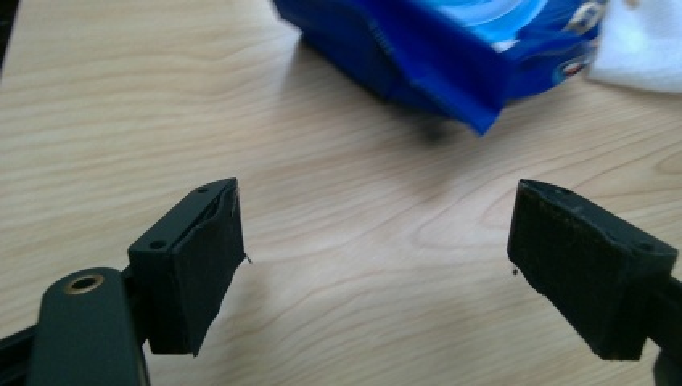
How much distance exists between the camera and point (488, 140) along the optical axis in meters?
0.154

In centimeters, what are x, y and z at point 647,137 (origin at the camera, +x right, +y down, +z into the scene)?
(14.3, -2.6, 16.1)

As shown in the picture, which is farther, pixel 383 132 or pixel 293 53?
pixel 293 53

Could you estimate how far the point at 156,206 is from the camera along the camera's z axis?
5.02 inches

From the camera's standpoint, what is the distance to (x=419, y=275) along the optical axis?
0.390 feet

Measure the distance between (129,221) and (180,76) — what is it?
0.253ft

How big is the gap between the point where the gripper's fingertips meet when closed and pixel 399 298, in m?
0.034

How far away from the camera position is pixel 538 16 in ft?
0.505

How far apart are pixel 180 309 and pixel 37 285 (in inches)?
3.10

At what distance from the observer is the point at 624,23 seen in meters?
0.198

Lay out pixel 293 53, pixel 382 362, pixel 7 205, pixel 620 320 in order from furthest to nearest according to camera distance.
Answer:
1. pixel 293 53
2. pixel 7 205
3. pixel 382 362
4. pixel 620 320

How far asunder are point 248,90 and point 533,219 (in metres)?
0.130

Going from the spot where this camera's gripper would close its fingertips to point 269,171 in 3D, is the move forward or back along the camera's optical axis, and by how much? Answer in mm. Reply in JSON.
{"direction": "forward", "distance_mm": 27}

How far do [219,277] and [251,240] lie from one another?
0.133 feet

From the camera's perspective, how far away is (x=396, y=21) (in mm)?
134

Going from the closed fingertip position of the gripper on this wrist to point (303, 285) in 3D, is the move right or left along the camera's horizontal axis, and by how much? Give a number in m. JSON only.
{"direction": "left", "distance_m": 0.022}

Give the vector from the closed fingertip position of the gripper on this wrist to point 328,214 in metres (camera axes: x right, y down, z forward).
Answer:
(-0.014, 0.006, 0.018)

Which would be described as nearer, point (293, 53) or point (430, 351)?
point (430, 351)

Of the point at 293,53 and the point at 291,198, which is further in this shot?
the point at 293,53

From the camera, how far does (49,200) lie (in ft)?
0.416

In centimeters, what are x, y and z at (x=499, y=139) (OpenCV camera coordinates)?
(7.1, -2.4, 15.5)

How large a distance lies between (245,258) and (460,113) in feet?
0.293

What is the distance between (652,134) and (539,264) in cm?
13.3

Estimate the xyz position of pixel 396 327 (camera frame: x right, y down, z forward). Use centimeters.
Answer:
(1.7, 4.2, 11.0)

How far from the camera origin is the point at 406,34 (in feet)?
0.438

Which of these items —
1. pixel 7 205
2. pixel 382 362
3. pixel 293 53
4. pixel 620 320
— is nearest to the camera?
pixel 620 320

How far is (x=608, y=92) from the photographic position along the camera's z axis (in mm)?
177
